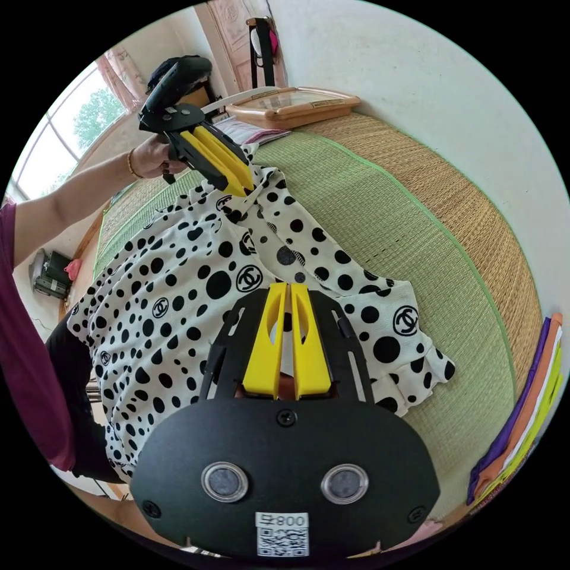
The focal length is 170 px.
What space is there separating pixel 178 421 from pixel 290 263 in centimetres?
17.8

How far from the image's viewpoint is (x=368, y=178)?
0.216m

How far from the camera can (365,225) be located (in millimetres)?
196

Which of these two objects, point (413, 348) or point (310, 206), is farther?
point (310, 206)

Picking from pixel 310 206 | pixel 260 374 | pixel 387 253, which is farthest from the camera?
pixel 310 206

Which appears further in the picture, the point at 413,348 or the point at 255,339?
the point at 413,348

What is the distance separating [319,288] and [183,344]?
180 millimetres

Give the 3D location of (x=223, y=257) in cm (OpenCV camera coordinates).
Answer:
(-8.2, -4.1, 20.4)

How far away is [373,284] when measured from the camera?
167 millimetres

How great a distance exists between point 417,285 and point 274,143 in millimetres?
397

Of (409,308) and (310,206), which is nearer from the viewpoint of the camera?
(409,308)

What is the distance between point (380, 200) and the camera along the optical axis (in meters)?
0.203

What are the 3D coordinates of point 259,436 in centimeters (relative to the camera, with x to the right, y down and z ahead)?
(-0.8, 4.5, 3.8)

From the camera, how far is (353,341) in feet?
0.252

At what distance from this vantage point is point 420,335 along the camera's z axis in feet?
0.436

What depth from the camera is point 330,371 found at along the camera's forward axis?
64mm

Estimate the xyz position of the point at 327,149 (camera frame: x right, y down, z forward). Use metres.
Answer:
(0.080, -0.276, 0.255)

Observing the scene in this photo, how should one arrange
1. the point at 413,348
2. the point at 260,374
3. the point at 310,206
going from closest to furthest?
the point at 260,374 < the point at 413,348 < the point at 310,206

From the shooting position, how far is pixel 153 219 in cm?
25.7

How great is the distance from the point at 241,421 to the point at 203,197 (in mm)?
311

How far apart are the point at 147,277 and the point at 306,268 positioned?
26.3 centimetres

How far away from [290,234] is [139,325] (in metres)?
0.272

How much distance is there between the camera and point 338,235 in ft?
0.650
